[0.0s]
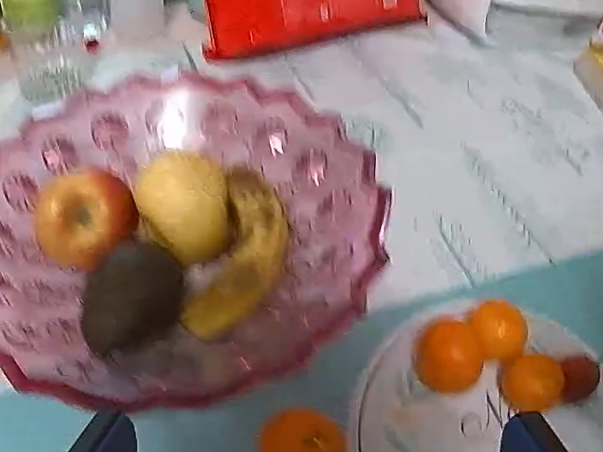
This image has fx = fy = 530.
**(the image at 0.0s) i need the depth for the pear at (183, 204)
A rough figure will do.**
30 centimetres.

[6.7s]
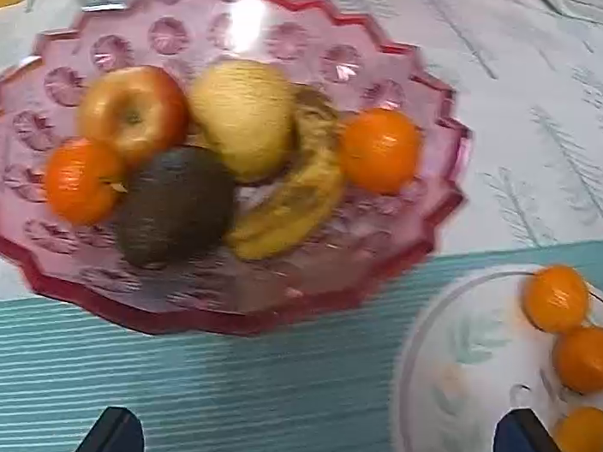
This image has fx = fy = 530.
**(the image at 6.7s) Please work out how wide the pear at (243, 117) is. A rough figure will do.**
6 centimetres.

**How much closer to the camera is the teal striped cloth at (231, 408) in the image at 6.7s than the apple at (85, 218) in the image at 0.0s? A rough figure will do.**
4 centimetres.

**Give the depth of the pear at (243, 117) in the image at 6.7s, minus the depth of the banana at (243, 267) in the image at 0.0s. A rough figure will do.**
-4 centimetres.

